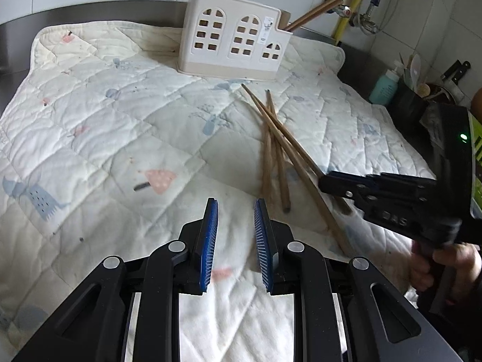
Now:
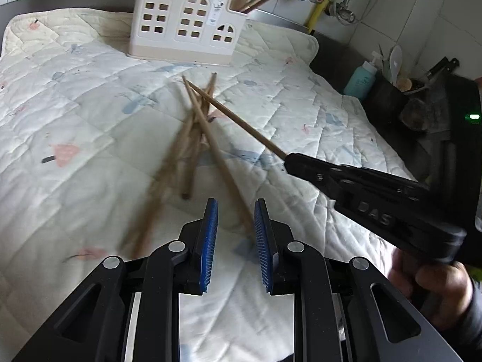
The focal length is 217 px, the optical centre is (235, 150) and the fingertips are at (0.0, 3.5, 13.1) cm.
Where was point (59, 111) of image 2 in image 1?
[131, 133]
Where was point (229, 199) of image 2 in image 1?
[317, 211]
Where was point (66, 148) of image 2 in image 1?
[160, 173]
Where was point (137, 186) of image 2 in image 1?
[245, 206]
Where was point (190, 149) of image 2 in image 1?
[275, 167]
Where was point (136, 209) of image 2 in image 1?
[251, 227]
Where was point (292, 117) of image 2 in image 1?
[340, 130]
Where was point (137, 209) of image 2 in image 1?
[251, 226]
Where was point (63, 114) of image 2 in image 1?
[137, 136]
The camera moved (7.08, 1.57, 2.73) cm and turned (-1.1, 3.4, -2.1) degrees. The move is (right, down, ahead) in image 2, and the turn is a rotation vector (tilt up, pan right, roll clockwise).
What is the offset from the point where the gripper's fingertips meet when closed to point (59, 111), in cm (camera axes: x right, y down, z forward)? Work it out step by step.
Same point in image 1: (131, 133)
Lens distortion: too large to triangulate
Depth by eye ≈ 17.2 cm
Right of the camera ≈ -19.0 cm
Down from the camera ≈ -4.2 cm
Offset = (right, down, depth) - fingertips = (-19.0, -4.2, 17.2) - (0.0, 3.5, 13.1) = (-19.0, -7.7, 4.1) cm
Would the fingertips close on that exact spot? no
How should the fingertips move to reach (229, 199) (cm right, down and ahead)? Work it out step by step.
Same point in image 1: (317, 211)
Lens distortion: too large to triangulate
Depth by eye ≈ 17.3 cm
Right of the camera = (x - centre x) × depth / focal length = (229 - 235) × 17.3 / 217 = -0.5 cm
Down from the camera = (y - centre y) × depth / focal length = (199 - 150) × 17.3 / 217 = 3.9 cm
Offset = (right, down, depth) - fingertips = (-0.5, 3.9, 17.3) - (0.0, 3.5, 13.1) = (-0.5, 0.4, 4.2) cm
Would the fingertips close on that exact spot? no
